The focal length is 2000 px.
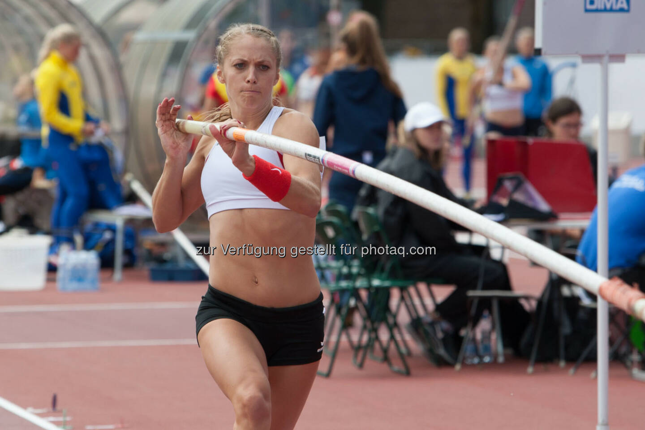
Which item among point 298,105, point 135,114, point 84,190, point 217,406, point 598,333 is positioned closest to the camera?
point 598,333

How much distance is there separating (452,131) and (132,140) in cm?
927

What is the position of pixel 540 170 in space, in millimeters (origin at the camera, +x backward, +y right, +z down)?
(-16250, 1768, -358)

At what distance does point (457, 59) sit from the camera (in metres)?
33.3

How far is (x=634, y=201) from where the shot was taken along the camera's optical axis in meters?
13.4

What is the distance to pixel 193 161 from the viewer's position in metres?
7.72

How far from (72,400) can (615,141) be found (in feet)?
28.9

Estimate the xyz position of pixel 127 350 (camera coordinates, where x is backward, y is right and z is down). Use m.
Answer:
(-15.07, -1.46, 1.02)

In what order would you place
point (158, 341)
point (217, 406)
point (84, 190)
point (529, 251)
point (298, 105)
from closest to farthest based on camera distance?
point (529, 251) → point (217, 406) → point (158, 341) → point (84, 190) → point (298, 105)

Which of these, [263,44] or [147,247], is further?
[147,247]

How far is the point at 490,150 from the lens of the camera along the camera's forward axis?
53.7 ft

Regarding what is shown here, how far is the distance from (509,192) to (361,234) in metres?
1.57

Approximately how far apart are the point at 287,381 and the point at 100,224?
16.4 metres

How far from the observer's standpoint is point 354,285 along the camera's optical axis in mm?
14000

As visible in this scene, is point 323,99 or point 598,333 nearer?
point 598,333

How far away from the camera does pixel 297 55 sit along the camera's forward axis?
39594mm

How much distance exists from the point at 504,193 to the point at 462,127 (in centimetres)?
1969

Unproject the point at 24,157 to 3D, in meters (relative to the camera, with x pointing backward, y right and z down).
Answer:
(-24.91, -3.70, -0.71)

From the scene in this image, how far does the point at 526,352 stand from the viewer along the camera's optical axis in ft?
47.6

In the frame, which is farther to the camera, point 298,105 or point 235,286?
point 298,105

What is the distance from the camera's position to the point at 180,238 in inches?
521

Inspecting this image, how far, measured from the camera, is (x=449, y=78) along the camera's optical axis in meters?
33.4

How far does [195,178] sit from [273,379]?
2.94ft
